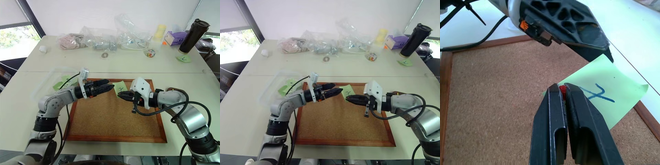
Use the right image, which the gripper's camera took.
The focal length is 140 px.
### If I'm looking through this camera, how far away is the green note seen at (605,97)? Answer in centimetres.
The camera sees the green note seen at (605,97) at a depth of 10.5cm.

### What is the distance between the camera and the spot at pixel (460,66)? Answer in centimetres.
The spot at pixel (460,66) sits 23.5cm from the camera.

### Can you tell how far the spot at pixel (528,109) is from the camera? Answer in centimetres.
The spot at pixel (528,109) appears at a camera distance of 19.4cm.

### Depth estimate for the spot at pixel (549,64), please. Answer in centimetres.
The spot at pixel (549,64) is at a depth of 25.0cm.

